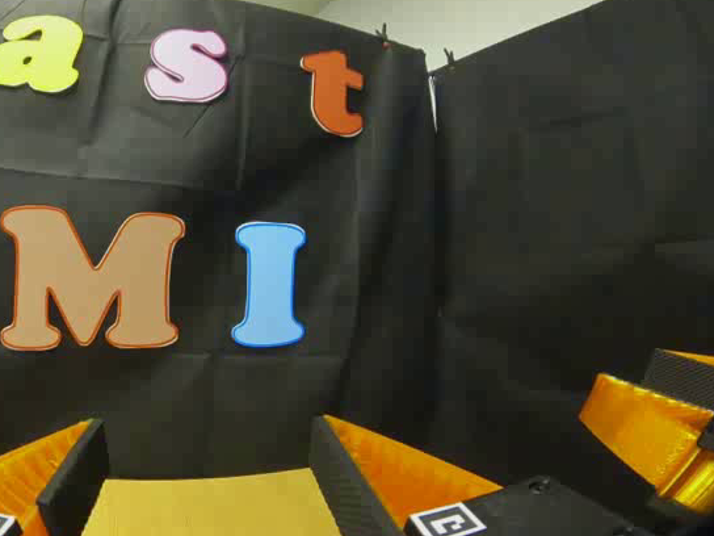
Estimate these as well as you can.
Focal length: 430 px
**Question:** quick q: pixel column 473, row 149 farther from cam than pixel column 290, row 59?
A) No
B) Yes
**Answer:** B

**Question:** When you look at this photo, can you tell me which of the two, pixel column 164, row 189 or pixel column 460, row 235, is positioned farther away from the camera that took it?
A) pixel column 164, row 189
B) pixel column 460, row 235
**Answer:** B

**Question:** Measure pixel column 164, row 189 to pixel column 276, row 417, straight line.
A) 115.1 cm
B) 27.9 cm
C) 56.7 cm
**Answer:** C

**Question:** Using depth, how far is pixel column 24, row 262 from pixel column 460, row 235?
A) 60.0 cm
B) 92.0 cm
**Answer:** B

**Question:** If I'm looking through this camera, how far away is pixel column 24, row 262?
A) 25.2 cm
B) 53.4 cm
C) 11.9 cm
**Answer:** B

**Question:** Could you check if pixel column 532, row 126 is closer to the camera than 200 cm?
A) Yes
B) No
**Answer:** A

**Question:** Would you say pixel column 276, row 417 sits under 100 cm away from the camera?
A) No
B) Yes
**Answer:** B

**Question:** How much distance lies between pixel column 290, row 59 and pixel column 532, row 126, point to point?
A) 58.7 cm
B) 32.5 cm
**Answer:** A

